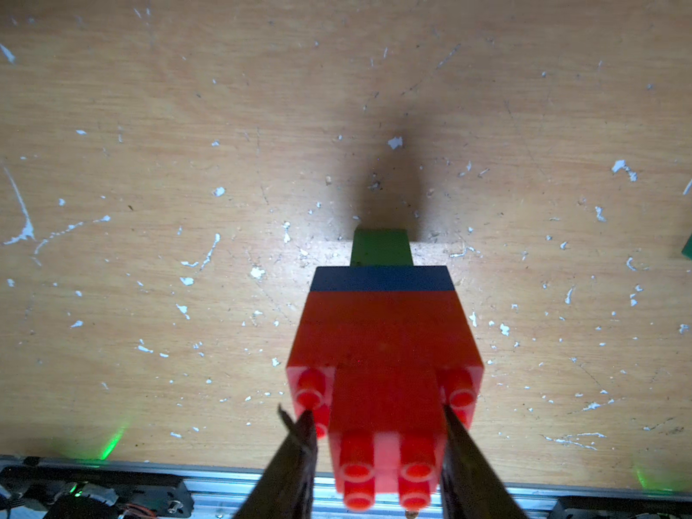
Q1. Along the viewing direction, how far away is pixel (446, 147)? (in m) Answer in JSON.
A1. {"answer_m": 0.144}

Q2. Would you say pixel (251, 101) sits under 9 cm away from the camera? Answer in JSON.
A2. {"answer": false}

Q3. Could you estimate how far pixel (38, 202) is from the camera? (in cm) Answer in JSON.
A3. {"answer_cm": 18.7}

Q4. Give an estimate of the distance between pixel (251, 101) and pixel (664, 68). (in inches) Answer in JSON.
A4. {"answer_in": 7.5}

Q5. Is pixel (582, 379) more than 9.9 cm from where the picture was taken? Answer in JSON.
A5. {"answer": true}

